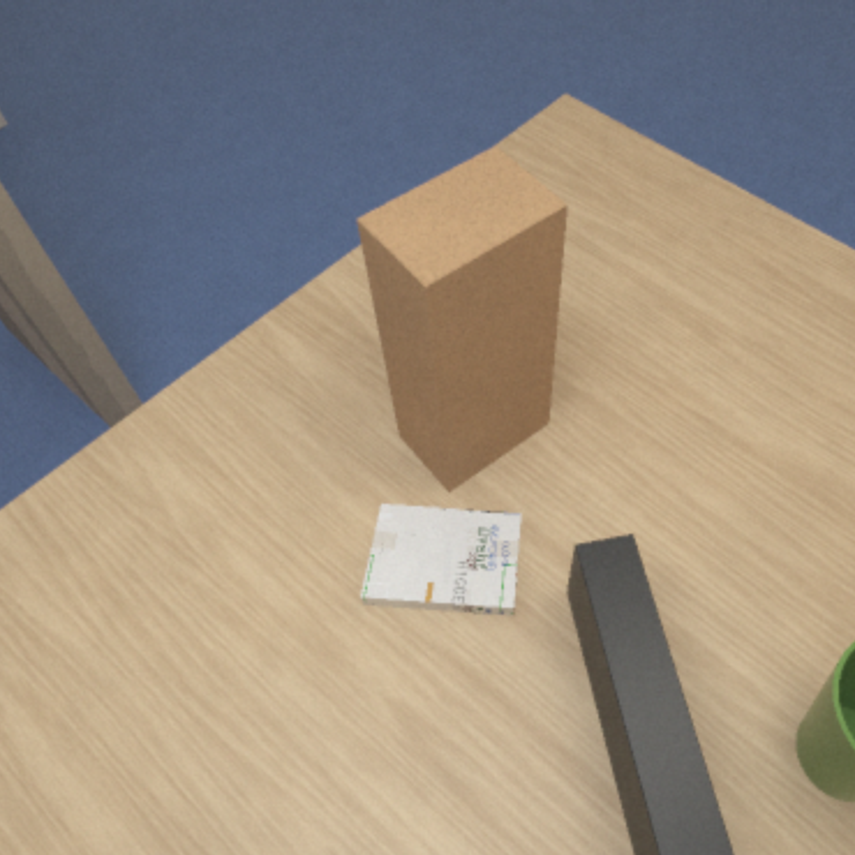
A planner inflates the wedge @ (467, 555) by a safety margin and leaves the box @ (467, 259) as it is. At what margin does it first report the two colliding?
1.3 centimetres.
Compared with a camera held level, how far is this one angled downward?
57 degrees.
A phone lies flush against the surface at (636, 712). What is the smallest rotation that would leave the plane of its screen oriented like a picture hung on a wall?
89 degrees.
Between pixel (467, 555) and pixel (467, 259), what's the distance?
23.7 centimetres.
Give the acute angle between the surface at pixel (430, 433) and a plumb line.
0 degrees.
